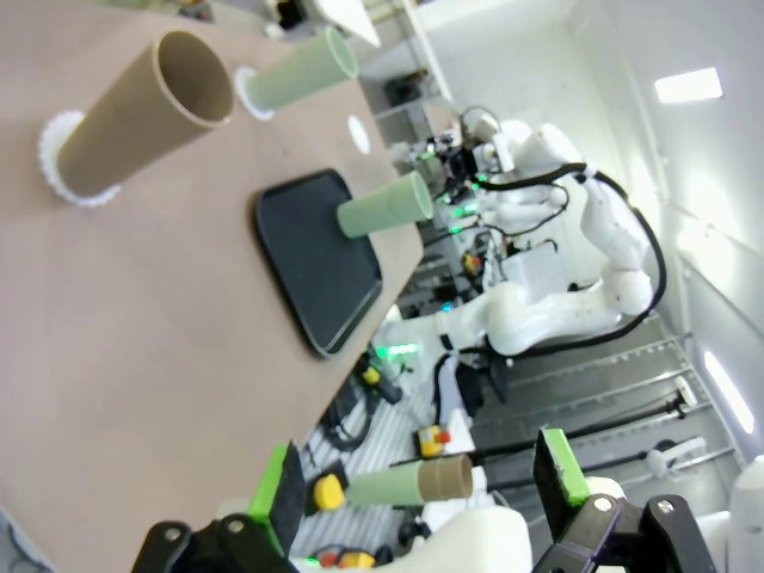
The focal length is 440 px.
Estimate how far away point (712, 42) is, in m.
1.912
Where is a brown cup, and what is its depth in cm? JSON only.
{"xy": [145, 124], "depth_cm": 25.3}
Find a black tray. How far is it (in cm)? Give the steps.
Location: (327, 273)
Edge pixels: (289, 183), (353, 328)
Size in the image = √((353 − 289)² + (328 − 183)²) = 158 px
True size ≈ 25.8 cm
Distance from the camera = focal length × true size ÷ size in the image = 440 × 25.8 ÷ 158 = 71.8 cm
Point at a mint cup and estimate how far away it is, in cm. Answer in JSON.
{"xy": [401, 203], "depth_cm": 73.8}
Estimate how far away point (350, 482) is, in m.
0.844
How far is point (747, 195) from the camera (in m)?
2.223
